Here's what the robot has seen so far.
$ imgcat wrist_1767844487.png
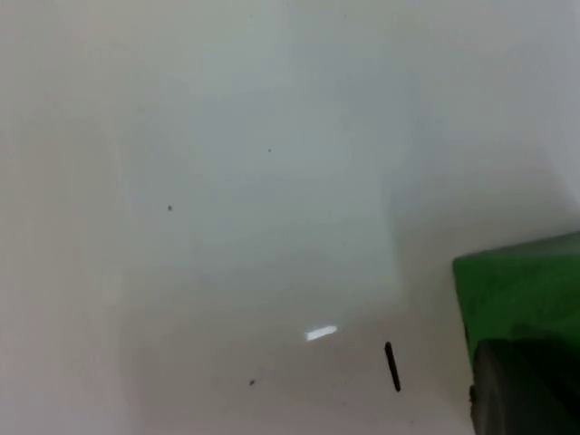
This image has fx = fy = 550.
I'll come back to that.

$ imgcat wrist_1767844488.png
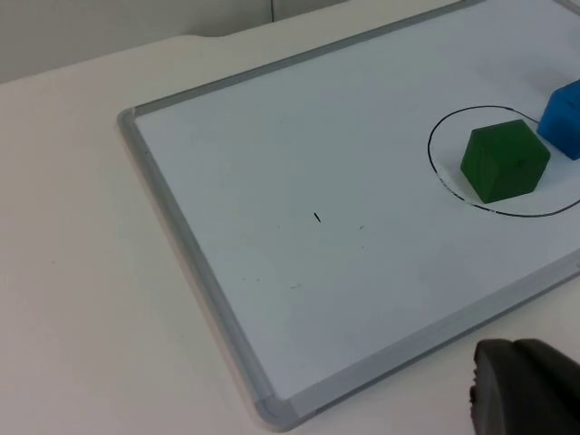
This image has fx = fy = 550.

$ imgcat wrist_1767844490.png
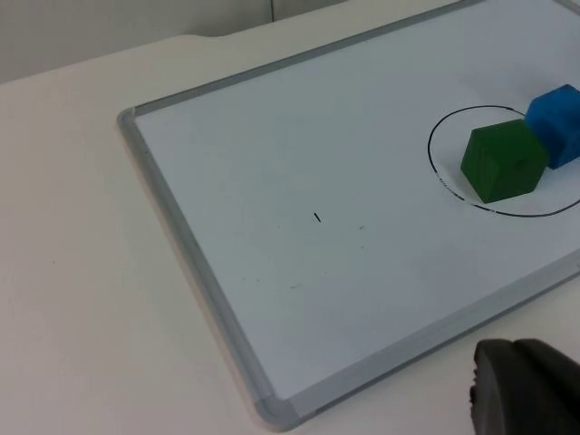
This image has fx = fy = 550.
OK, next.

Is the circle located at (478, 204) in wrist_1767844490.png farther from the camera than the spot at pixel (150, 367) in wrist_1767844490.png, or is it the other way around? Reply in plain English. The circle located at (478, 204) in wrist_1767844490.png is further.
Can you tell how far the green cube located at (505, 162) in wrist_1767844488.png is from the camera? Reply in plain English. It's about 47.8 centimeters away.
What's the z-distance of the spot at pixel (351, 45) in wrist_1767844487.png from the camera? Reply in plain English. The depth is 15.5 centimeters.
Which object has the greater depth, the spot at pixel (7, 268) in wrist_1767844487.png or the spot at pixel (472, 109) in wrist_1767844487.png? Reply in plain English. It would be the spot at pixel (472, 109) in wrist_1767844487.png.
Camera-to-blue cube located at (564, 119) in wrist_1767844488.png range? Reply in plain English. Depth: 52.6 centimeters.
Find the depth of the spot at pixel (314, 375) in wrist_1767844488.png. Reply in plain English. I'd estimate 40.9 centimeters.
